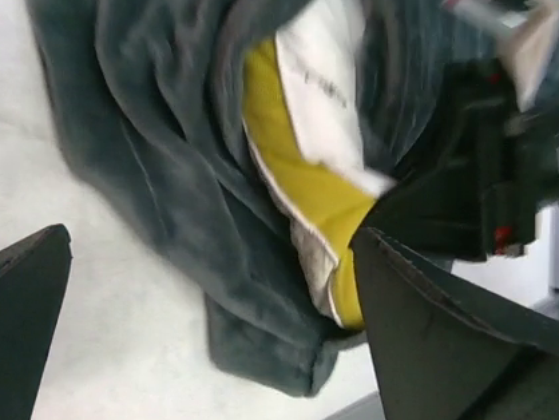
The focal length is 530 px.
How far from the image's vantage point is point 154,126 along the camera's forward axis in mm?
295

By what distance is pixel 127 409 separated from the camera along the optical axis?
33.1 centimetres

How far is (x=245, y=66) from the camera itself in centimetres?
29.9

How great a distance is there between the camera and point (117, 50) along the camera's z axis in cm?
27.6

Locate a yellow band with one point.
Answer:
(270, 117)

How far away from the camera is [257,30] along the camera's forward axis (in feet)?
0.936

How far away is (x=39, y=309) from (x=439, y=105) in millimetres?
238

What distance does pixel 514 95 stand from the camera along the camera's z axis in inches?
10.59

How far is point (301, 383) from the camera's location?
15.45 inches

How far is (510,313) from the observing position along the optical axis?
89mm

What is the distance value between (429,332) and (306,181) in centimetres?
22.1

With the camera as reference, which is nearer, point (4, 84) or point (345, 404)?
point (4, 84)

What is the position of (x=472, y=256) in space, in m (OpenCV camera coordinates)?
(0.110, 0.026, 0.311)

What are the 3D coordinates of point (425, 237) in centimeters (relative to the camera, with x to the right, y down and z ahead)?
(8.4, 1.5, 31.1)

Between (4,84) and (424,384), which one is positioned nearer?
(424,384)

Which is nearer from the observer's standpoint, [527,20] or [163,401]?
[527,20]

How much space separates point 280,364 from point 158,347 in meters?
0.090

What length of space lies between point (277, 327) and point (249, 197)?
0.090 m
